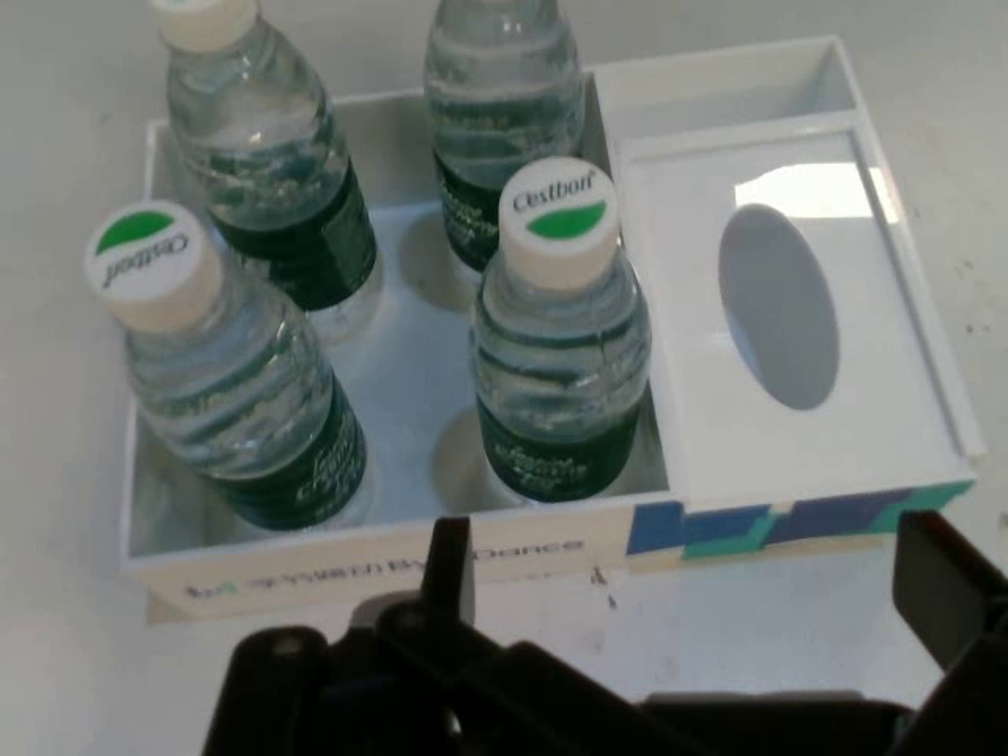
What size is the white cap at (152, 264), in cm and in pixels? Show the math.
Physical span ≈ 3.4 cm
Endpoints: (118, 213), (191, 323)
Span in the image = √((191 - 118)² + (323 - 213)²) = 132 px
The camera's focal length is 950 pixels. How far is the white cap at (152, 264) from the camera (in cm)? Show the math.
Distance from the camera = focal length · physical span / span in the image = 950 · 3.4 / 132 = 24.5 cm
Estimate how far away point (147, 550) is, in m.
0.345
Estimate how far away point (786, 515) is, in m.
0.348
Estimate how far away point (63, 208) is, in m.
0.505
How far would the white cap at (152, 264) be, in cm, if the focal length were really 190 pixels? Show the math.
Distance from the camera = focal length · physical span / span in the image = 190 · 3.4 / 132 = 4.9 cm
